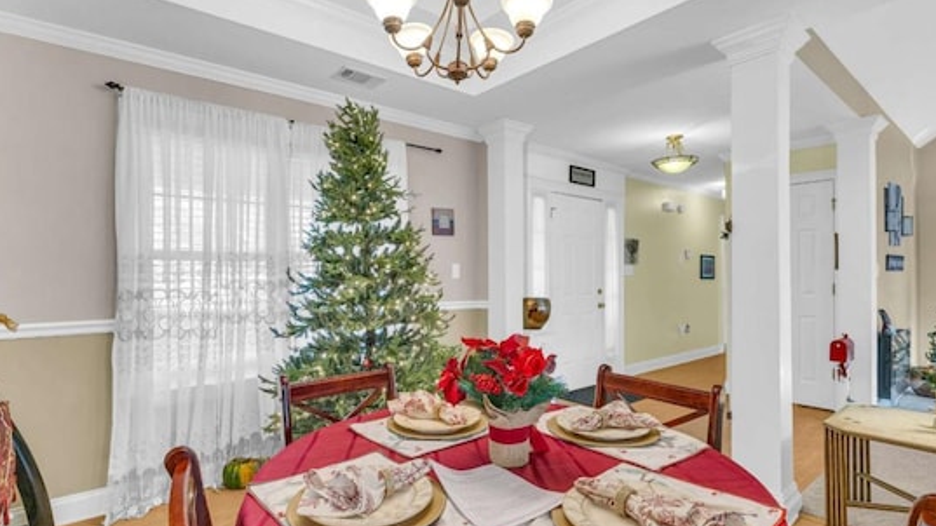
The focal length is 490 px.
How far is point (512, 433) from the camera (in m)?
1.193
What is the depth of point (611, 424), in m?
1.395
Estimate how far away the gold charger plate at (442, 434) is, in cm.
143.9
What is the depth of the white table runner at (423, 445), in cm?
140.6
